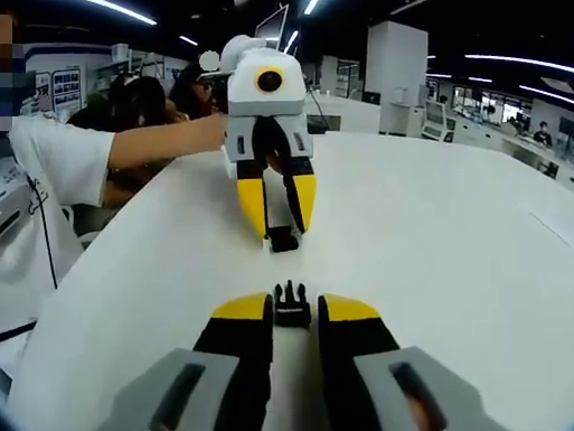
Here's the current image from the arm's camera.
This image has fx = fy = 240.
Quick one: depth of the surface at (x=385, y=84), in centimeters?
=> 387.0cm
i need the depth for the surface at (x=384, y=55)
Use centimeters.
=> 363.5cm
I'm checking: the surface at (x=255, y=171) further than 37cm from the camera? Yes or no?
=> No
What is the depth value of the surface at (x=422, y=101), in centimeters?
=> 320.2cm
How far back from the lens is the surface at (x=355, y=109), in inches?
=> 74.5in
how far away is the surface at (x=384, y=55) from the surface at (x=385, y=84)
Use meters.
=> 0.646m
